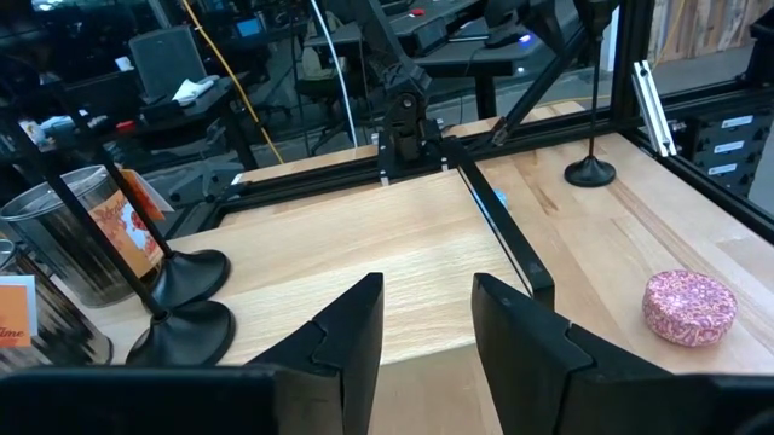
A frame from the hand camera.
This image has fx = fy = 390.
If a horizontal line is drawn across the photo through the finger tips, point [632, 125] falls above it.
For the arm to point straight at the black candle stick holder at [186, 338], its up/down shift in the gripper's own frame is 9.4 centimetres down.
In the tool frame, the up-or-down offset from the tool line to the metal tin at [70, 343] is 9.3 centimetres down.
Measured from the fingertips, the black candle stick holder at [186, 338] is 19.6 centimetres away.
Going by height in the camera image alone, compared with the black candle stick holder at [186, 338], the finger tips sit higher.
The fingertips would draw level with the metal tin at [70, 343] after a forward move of 9.7 centimetres.
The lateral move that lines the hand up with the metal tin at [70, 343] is 20.3 centimetres to the left.
